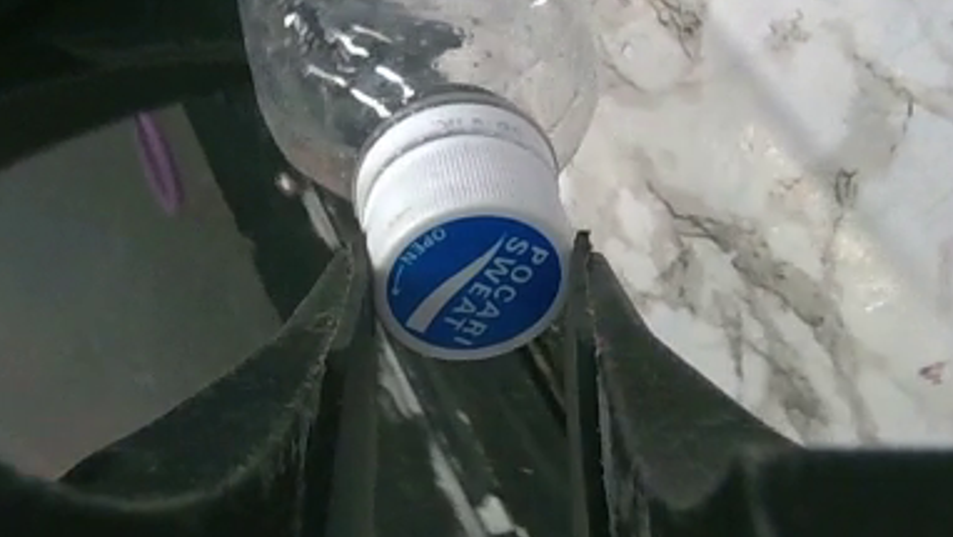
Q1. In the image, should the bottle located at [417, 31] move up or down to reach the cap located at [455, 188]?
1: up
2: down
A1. 2: down

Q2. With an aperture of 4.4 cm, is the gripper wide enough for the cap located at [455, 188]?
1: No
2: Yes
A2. 2: Yes

